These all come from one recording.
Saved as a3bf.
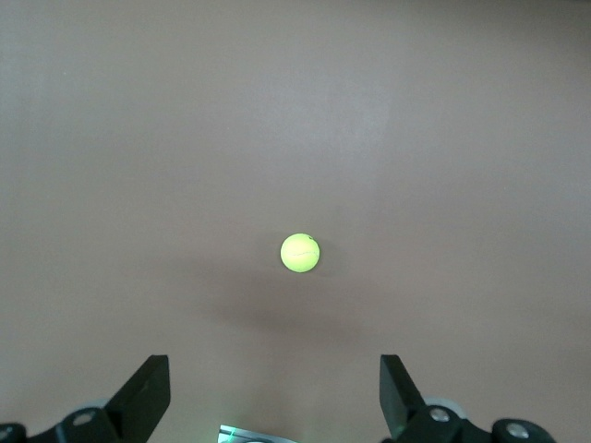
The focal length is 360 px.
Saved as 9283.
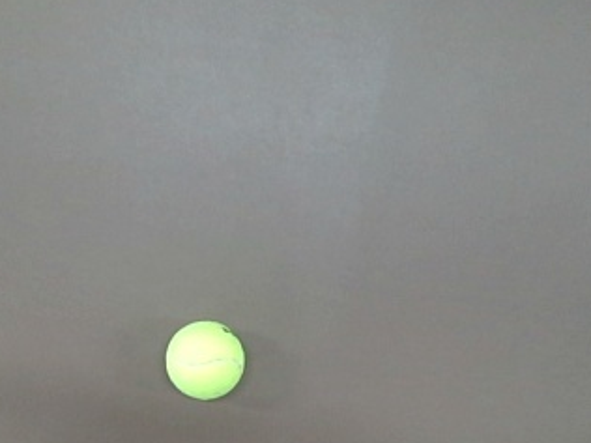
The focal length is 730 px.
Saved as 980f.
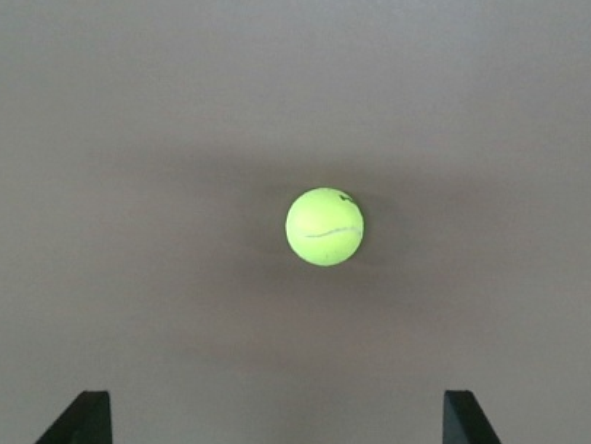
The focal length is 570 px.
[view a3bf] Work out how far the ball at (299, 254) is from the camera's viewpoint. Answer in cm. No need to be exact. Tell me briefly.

It's roughly 59 centimeters from the lens.

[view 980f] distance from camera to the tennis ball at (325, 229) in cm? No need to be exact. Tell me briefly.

47 centimeters, roughly.

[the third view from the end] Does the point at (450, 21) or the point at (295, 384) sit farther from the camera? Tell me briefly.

The point at (295, 384) is the farther one.

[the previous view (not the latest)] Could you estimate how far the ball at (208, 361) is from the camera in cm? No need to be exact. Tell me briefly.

Close to 58 centimeters.

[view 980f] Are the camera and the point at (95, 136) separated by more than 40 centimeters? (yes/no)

yes

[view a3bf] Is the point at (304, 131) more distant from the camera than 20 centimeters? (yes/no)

yes

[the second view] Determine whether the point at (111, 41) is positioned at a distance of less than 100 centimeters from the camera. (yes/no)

yes

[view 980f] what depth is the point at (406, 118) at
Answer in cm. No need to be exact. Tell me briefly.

Approximately 48 centimeters.

